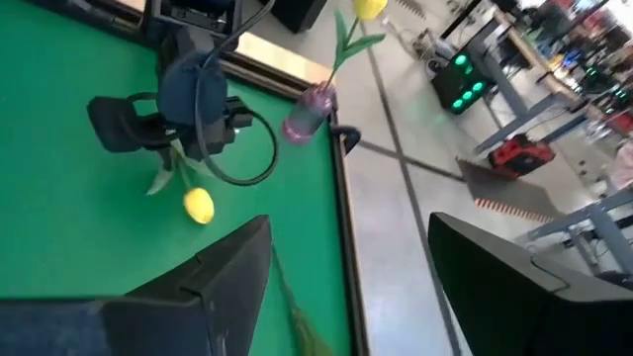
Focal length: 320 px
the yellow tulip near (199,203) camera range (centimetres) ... 43.1
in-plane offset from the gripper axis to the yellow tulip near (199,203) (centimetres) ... 16.6 left and 13.1 down
